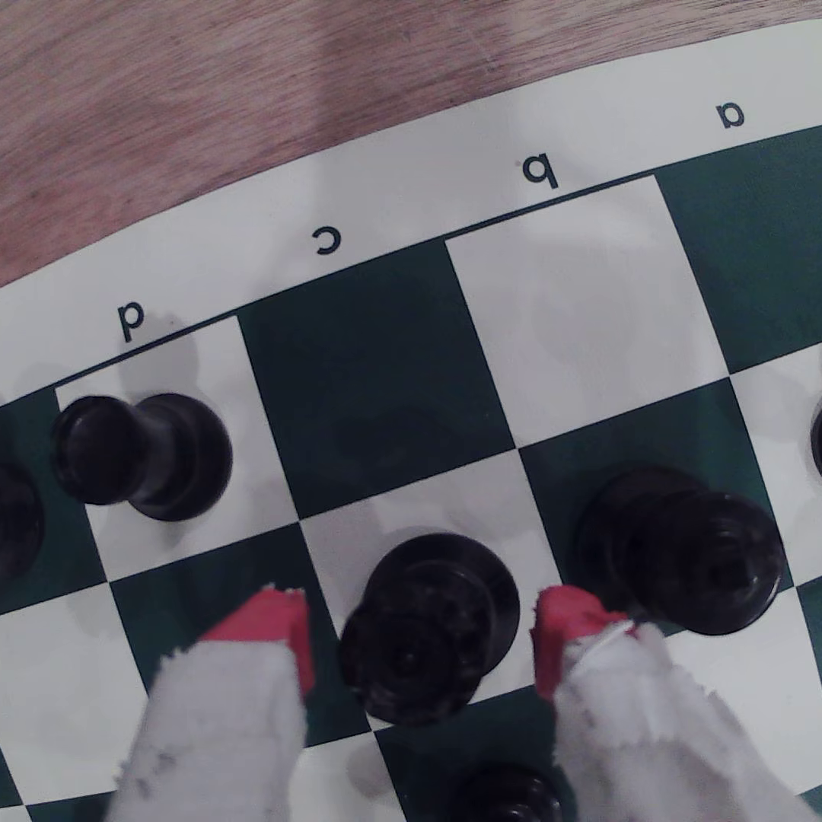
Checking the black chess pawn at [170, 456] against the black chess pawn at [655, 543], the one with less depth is the black chess pawn at [655, 543].
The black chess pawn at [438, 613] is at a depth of 0.103 m.
